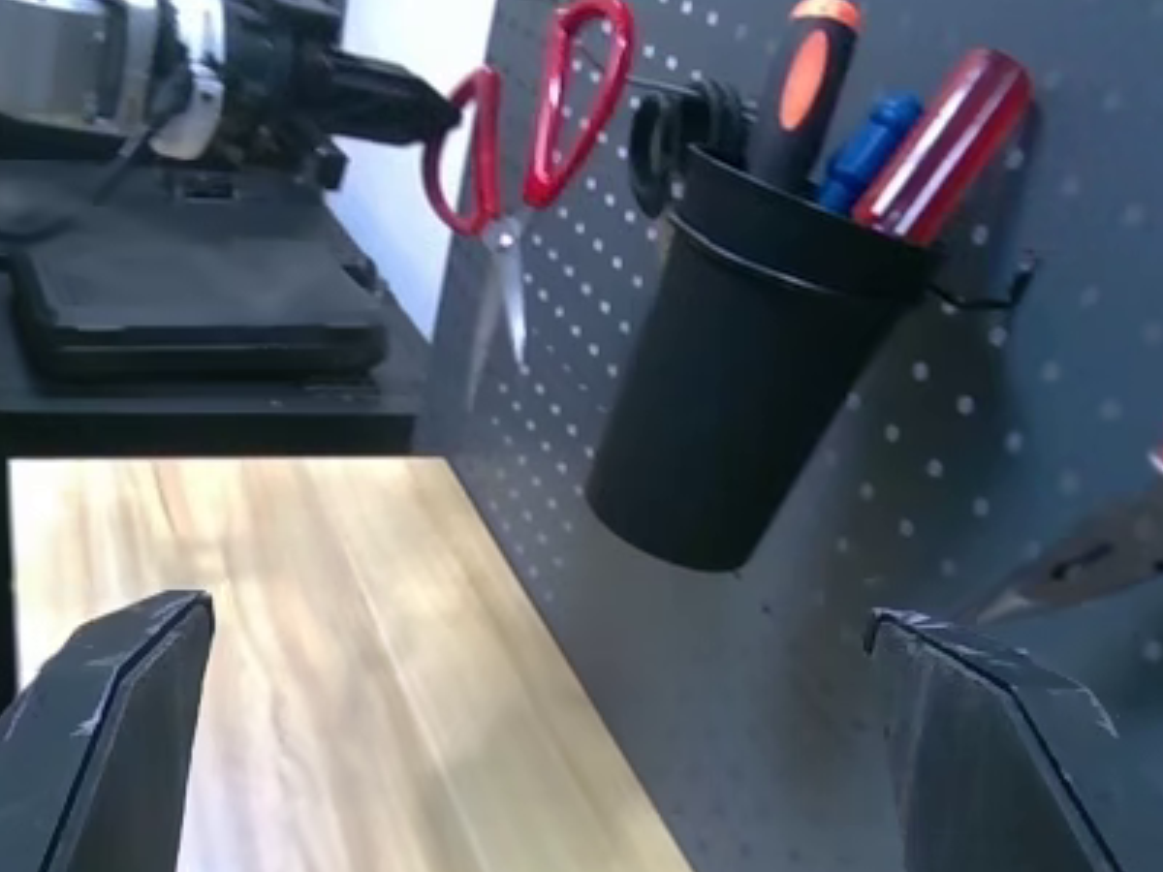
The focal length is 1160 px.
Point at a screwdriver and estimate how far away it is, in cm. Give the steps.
Pixel: (984, 97)
Endpoints: (916, 126), (982, 173)
Apparent size = sqrt((982 - 916)^2 + (173 - 126)^2) = 81 px
True size: about 2.5 cm
Depth = focal length * true size / apparent size = 1160 * 2.5 / 81 = 35.8 cm
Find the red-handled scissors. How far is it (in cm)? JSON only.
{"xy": [507, 286], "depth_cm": 70.8}
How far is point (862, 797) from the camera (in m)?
0.431
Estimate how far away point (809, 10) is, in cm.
35.2
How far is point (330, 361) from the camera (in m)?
1.137
